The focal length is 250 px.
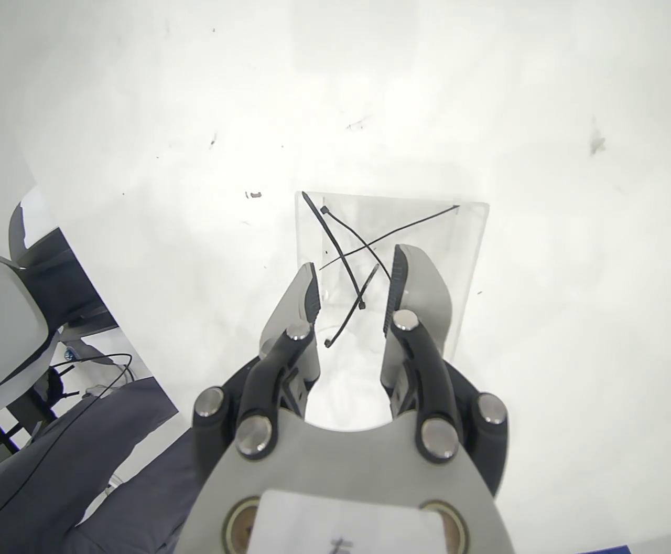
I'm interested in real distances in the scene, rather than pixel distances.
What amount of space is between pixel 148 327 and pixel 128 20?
246 mm

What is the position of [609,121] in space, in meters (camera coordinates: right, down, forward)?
(0.143, -0.076, 0.123)

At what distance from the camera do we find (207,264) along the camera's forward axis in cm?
19.6

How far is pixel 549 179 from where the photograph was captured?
0.451ft

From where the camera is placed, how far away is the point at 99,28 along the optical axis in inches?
5.77

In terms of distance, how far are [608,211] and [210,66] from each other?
25.2 centimetres

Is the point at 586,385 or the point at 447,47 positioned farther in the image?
the point at 586,385

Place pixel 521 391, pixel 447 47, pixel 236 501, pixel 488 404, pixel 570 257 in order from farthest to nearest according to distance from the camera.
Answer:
1. pixel 521 391
2. pixel 570 257
3. pixel 447 47
4. pixel 488 404
5. pixel 236 501

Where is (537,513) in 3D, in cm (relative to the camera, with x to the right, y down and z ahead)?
(19.9, 25.6, 22.9)

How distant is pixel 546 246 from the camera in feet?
0.491

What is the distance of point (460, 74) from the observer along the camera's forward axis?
0.128 meters

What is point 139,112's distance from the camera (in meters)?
0.163

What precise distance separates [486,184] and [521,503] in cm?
31.1

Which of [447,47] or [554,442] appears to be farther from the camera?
[554,442]

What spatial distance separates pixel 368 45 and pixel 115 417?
1.034m

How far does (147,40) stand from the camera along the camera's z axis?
0.145 m

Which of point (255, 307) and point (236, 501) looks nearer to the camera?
point (236, 501)

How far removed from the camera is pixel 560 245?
148 millimetres

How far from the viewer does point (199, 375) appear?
24.4 centimetres

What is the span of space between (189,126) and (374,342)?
0.201m

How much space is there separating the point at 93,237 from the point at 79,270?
62.6 cm

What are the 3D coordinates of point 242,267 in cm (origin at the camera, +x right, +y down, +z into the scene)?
(-7.6, 0.2, 19.1)

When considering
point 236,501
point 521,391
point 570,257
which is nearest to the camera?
point 236,501
